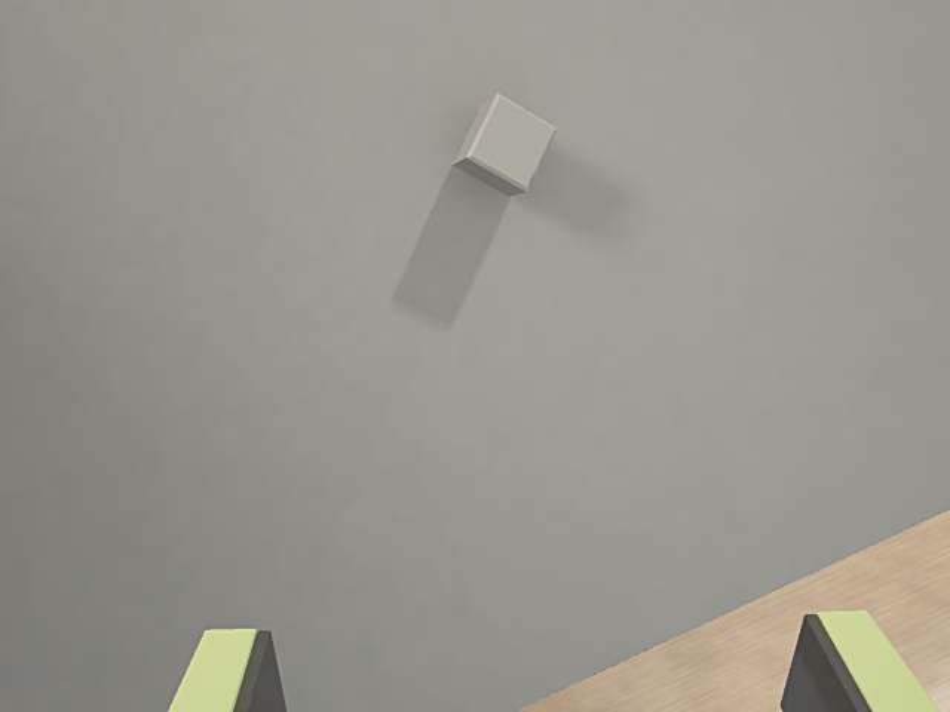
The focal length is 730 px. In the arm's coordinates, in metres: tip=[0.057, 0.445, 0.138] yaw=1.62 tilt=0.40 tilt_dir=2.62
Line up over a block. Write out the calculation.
Block: pixel (505, 146)
Going straight down, the gripper lands at: (373, 389)
Offset right in the image ≈ 0.055 m
Offset up in the image ≈ 0.104 m
Image right, in the arm's axes = (cos(yaw), sin(yaw)) = (cos(1.62), sin(1.62)) = (-0.049, 0.999)
Image up, in the arm's axes = (-sin(yaw), cos(yaw)) = (-0.999, -0.049)
Move = offset right × image right + offset up × image up = 0.055 × (-0.049, 0.999) + 0.104 × (-0.999, -0.049) = (-0.107, 0.050) m
Goal = tip + move = (0.057, 0.445) + (-0.107, 0.050) = (-0.050, 0.495) m
Distance to move = √((-0.107)² + 0.050²) = 0.118 m
Lined up already (within 0.02 m)? 0.118 ≥ 0.02, so no
